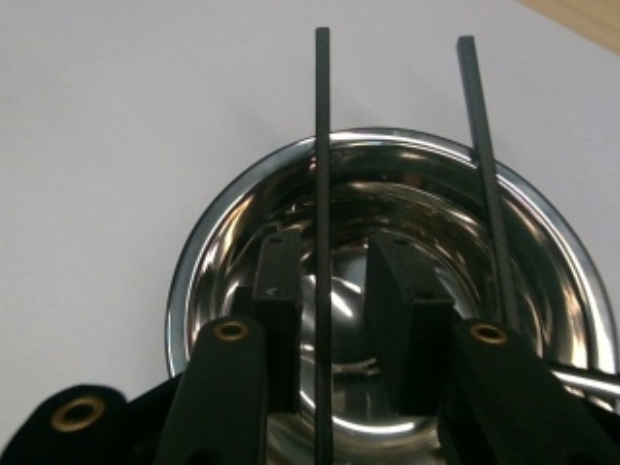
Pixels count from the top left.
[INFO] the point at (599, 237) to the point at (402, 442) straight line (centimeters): 13.4
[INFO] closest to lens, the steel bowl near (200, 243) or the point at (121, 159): steel bowl near (200, 243)
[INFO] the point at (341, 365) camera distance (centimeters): 16.3
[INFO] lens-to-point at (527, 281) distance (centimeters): 15.1
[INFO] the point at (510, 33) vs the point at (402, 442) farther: point at (510, 33)
